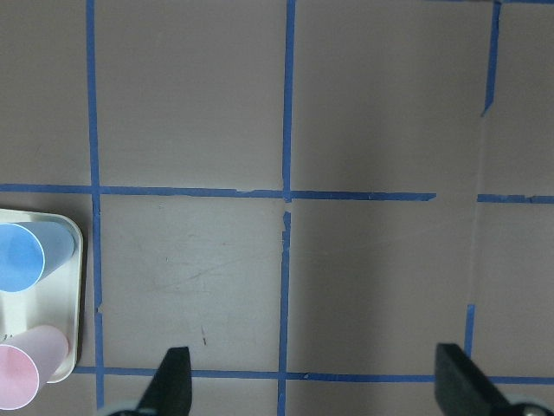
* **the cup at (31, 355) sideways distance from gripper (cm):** 29.1 left
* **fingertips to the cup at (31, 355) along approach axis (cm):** 27.0
